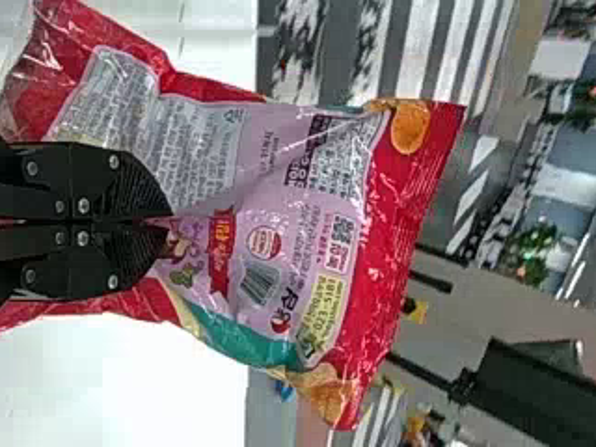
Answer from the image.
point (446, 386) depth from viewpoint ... 5 ft
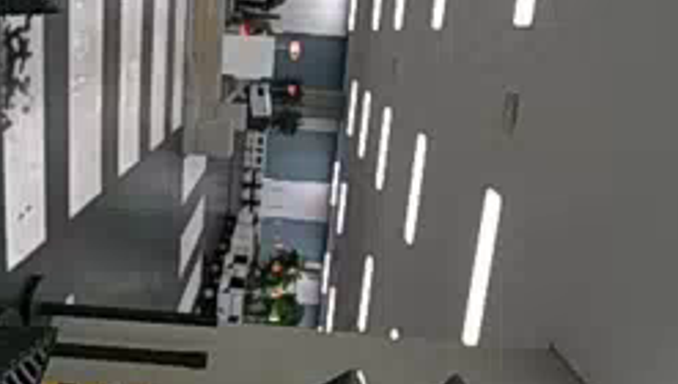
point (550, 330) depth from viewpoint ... 11 ft
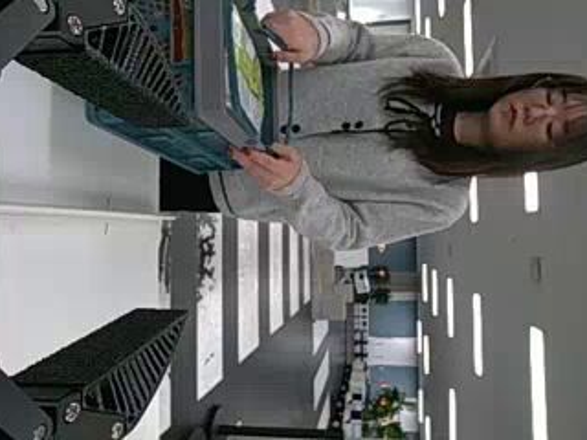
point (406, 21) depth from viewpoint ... 44 ft
